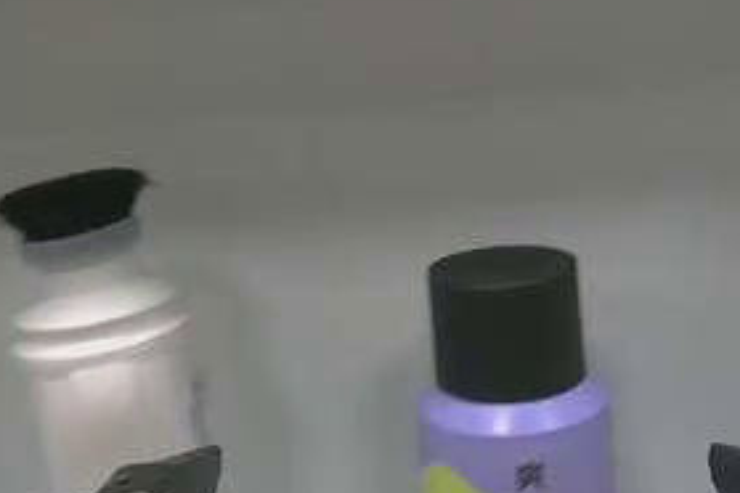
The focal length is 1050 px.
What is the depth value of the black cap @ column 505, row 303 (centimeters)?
About 21.4 cm.

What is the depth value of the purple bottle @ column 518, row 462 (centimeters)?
About 21.8 cm.

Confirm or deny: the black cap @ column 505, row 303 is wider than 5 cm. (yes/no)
No.

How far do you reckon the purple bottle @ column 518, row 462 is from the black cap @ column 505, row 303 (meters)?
About 0.034 m.

